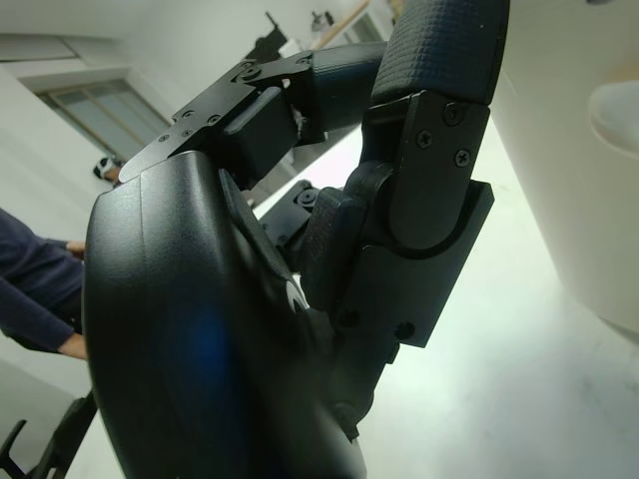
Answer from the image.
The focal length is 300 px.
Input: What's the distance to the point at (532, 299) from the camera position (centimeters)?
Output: 17.1
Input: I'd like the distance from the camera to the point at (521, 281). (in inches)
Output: 7.1
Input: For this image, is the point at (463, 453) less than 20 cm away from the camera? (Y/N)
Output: Y
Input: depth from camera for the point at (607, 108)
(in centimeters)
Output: 6.1
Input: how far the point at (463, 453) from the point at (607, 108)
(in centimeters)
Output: 16.0
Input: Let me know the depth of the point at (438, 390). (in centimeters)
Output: 17.3
